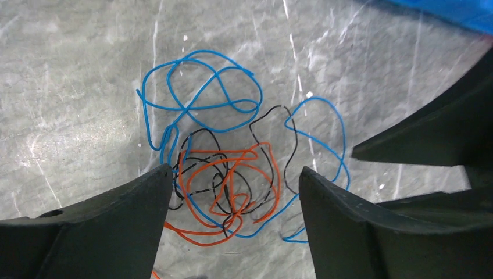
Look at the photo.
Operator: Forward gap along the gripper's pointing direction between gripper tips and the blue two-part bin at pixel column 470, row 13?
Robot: ~0.201 m
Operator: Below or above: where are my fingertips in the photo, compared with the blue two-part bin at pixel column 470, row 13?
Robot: Below
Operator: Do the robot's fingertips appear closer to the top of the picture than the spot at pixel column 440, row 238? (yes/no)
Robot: Yes
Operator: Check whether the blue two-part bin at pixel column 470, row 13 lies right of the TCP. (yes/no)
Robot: Yes
